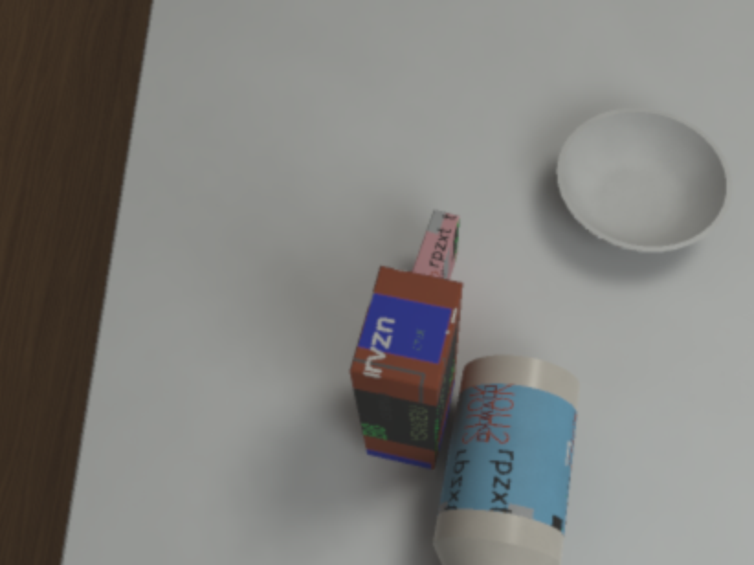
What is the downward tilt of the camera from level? ~61°
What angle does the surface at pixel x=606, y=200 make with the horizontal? ~0°
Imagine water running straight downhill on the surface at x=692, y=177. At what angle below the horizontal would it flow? ~44°
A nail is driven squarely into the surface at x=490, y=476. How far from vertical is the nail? ~17°
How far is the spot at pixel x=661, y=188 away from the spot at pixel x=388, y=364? ~25.2 cm
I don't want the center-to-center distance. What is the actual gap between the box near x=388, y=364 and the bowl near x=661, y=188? ~11.0 cm
